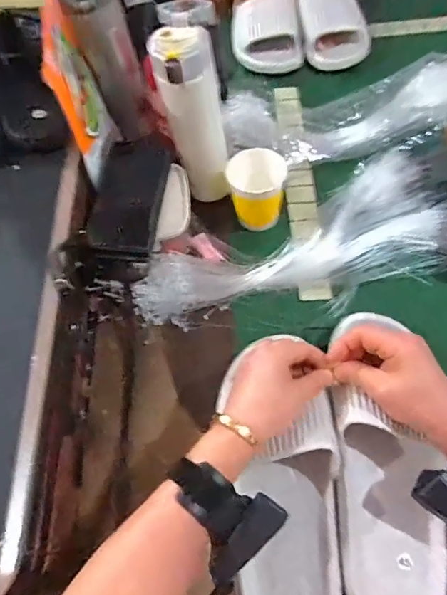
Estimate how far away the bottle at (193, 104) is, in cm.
53.7
